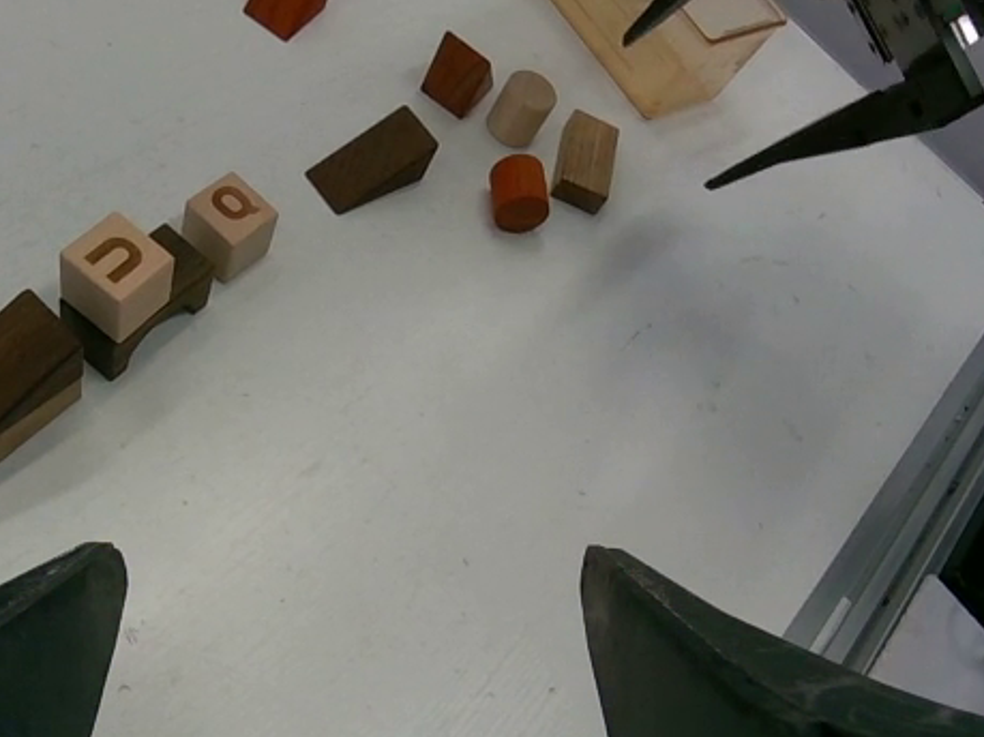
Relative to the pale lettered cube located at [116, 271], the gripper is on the right.
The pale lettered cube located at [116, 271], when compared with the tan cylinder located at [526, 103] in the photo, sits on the left.
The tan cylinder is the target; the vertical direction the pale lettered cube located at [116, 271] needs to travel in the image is up.
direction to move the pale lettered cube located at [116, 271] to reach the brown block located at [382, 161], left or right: right
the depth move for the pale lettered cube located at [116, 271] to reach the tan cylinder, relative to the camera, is farther
